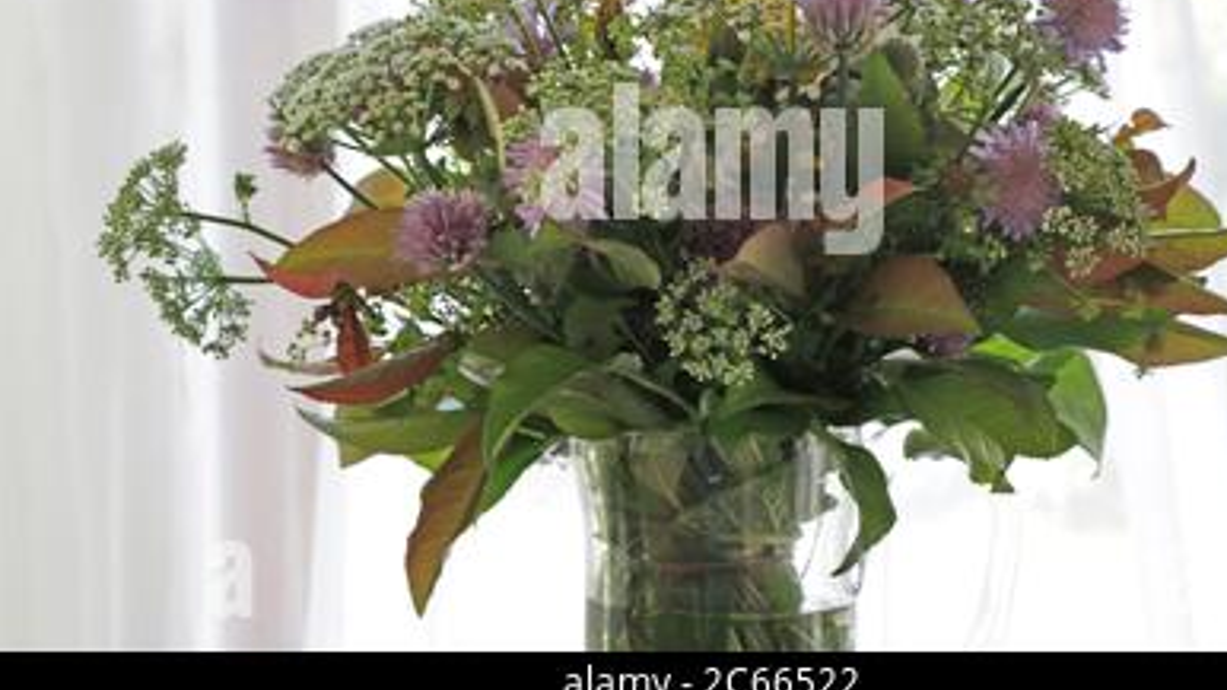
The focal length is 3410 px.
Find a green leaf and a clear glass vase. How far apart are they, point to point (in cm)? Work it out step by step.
Green leaf: pixel (987, 418), depth ≈ 118.5 cm
Clear glass vase: pixel (716, 545), depth ≈ 119.7 cm
Offset across the image ≈ 10.4 cm
Depth offset = 119.7 − 118.5 = 1.2 cm
Straight-line distance = √(offset across the image² + depth offset²) = √(10.4² + 1.2²) = 10.5 cm
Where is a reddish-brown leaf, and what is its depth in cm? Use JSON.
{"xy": [446, 513], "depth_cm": 119.7}
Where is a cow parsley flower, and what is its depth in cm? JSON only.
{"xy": [389, 81], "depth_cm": 115.8}
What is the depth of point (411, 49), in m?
1.164
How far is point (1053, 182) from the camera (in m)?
1.146
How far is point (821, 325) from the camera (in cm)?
118.9
